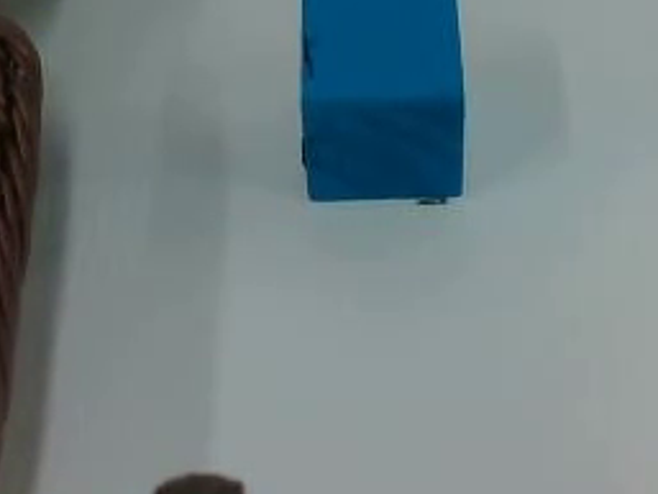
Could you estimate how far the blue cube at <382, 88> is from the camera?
451 mm
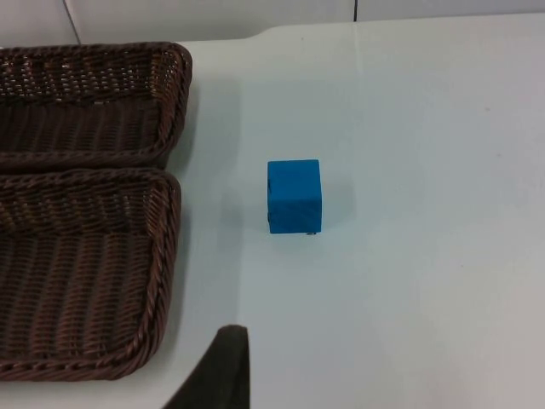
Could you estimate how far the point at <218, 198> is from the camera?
522 mm
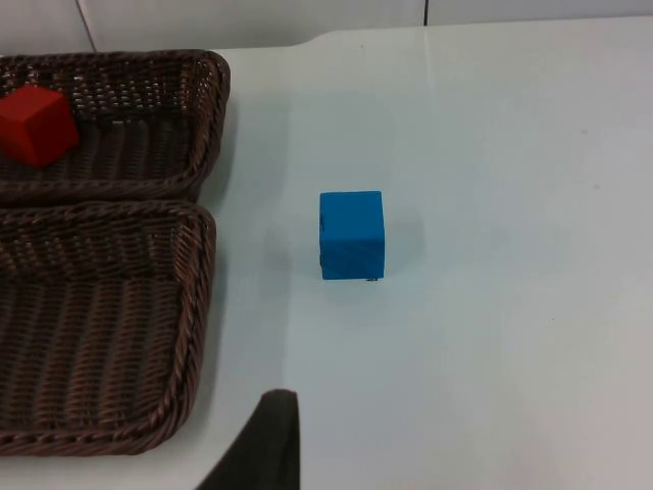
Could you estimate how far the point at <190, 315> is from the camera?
391 mm
